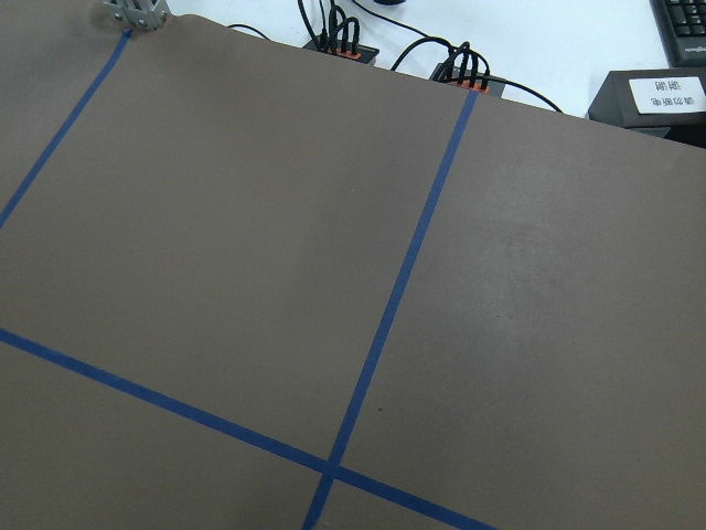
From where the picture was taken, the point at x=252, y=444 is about 41 centimeters away.
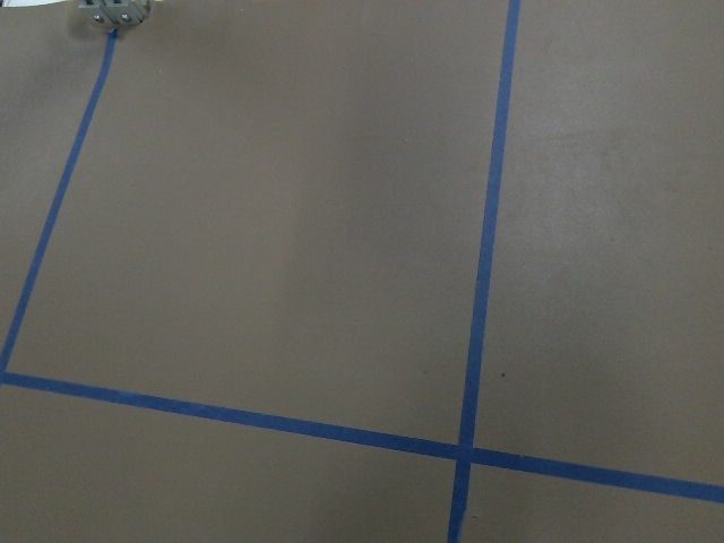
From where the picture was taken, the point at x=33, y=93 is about 54 centimeters away.
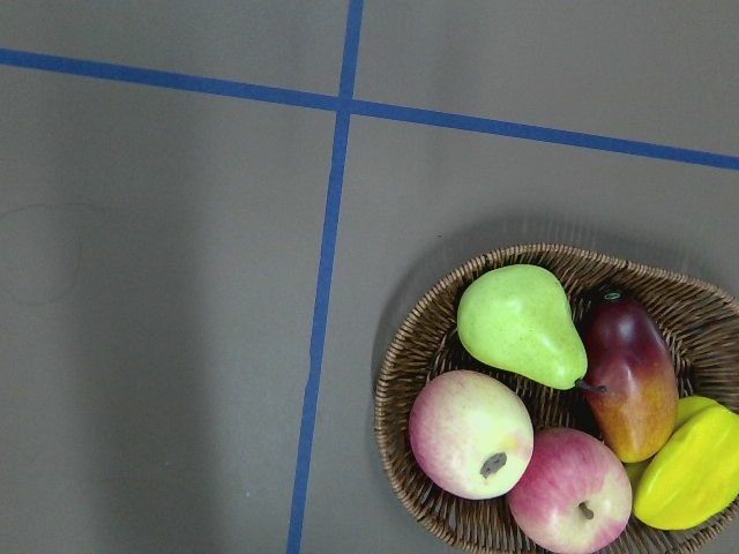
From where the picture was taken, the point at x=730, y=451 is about 38 centimeters away.
